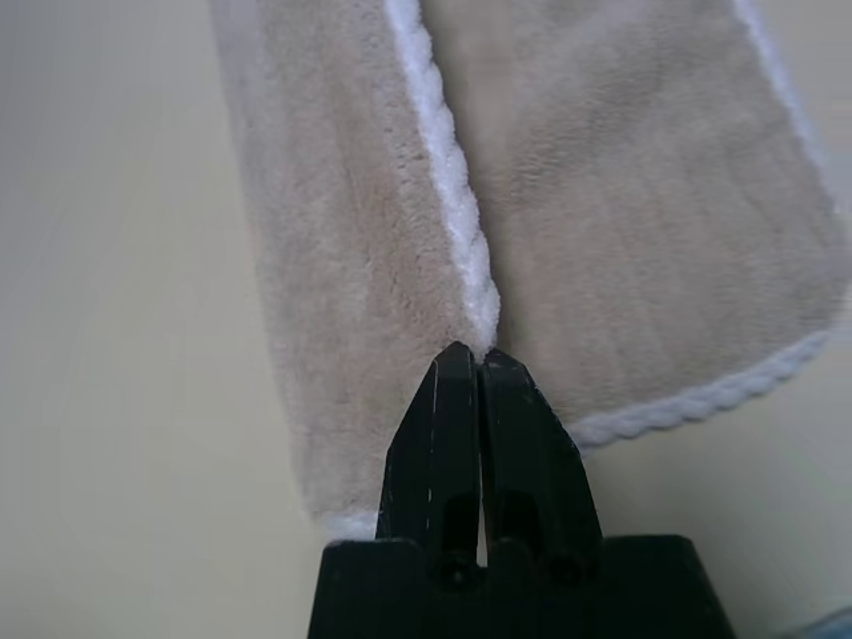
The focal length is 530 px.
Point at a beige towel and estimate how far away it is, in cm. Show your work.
Pixel: (660, 226)
Edges: (258, 272), (817, 175)
Size in pixels = √((817 - 258)² + (272 - 175)²) = 567 px
Actual size ≈ 17.4 cm
Depth = focal length · actual size / size in pixels = 530 · 17.4 / 567 = 16.3 cm
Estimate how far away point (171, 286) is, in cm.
15.8
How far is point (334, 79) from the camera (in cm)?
14.7
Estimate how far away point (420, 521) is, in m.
0.076
